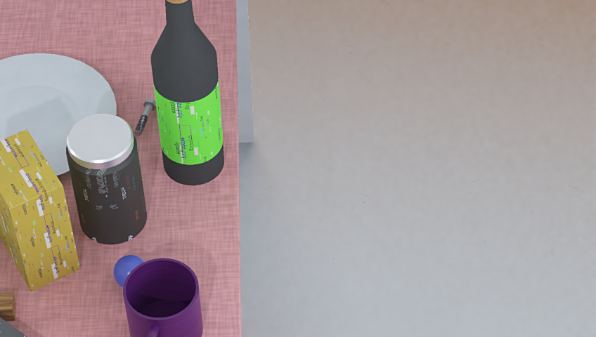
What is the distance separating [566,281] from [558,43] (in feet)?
2.008

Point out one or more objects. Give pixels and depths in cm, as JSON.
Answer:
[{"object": "bolt", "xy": [145, 115], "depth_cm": 181.4}]

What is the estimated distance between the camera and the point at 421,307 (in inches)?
100.10

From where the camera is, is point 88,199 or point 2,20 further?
point 2,20

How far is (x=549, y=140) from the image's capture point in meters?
2.797

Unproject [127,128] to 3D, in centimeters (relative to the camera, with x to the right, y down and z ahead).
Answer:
(-19.2, -4.5, 161.0)

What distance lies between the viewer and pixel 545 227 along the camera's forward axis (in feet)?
8.717

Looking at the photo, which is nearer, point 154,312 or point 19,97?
point 154,312

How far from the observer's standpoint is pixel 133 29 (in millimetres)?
1933

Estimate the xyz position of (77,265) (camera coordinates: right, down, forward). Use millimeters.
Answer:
(-257, 114, 1666)

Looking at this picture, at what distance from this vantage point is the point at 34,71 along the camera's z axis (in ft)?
6.128

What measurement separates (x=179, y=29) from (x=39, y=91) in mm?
345

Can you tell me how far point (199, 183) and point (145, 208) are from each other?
0.088 metres

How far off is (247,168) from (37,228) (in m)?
1.191

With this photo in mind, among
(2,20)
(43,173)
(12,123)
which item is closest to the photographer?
(43,173)

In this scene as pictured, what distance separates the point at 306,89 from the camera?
2.889 meters

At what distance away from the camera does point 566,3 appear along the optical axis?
3.047 m

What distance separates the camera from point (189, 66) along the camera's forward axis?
1.606 metres
